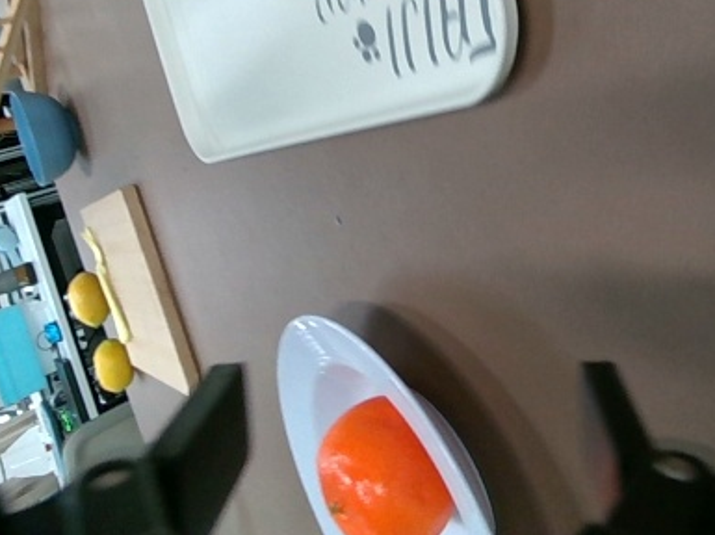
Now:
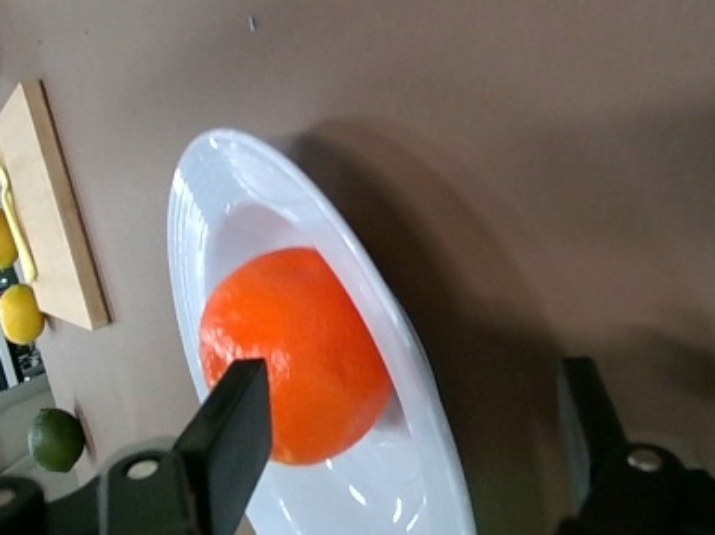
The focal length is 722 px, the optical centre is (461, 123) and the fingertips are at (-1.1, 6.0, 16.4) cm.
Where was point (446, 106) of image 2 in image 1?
[486, 322]
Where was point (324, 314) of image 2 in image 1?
[408, 458]
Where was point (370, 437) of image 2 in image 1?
out of view
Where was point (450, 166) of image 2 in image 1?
[495, 362]
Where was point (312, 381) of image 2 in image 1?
[402, 505]
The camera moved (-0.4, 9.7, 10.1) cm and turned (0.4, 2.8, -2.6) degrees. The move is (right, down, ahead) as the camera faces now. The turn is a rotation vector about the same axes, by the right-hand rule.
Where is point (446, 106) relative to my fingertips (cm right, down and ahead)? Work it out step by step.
Match in image 1: (486, 322)
Lens distortion: small
Without the rotation = (486, 322) rotated by (-0.4, -2.8, 2.6) degrees = (442, 328)
Parallax in y = 328 - 106 = 222 px
Pixels from centre = 328 - 123 = 205 px
Depth = (focal length · move down - pixels from centre · move ahead) / parallax = (722 · 9.7 - 205 · 10.1) / 222 = (7003.4 - 2070.5) / 222 = 4932.9 / 222 = 22.2 cm
Right of the camera = (x - centre x) · depth / focal length = (446 - 461) · 22.2 / 722 = -0.5 cm
Down from the camera = (y - centre y) · depth / focal length = (106 - 123) · 22.2 / 722 = -0.5 cm
Offset = (right, down, depth) - fingertips = (-0.5, -0.5, 22.2) - (-1.1, 6.0, 16.4) = (0.6, -6.5, 5.8) cm
Is that point where the fingertips would close? no
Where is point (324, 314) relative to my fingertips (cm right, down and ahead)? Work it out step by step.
Match in image 1: (408, 458)
Lens distortion: small
Without the rotation = (408, 458) rotated by (-0.4, -2.8, 2.6) degrees = (357, 462)
Parallax in y = 462 - 314 = 148 px
Pixels from centre = 462 - 123 = 339 px
Depth = (focal length · move down - pixels from centre · move ahead) / parallax = (722 · 9.7 - 339 · 10.1) / 148 = (7003.4 - 3423.9) / 148 = 3579.5 / 148 = 24.2 cm
Right of the camera = (x - centre x) · depth / focal length = (324 - 461) · 24.2 / 722 = -4.6 cm
Down from the camera = (y - centre y) · depth / focal length = (314 - 123) · 24.2 / 722 = 6.4 cm
Offset = (right, down, depth) - fingertips = (-4.6, 6.4, 24.2) - (-1.1, 6.0, 16.4) = (-3.5, 0.4, 7.8) cm
Is that point where the fingertips would close? no
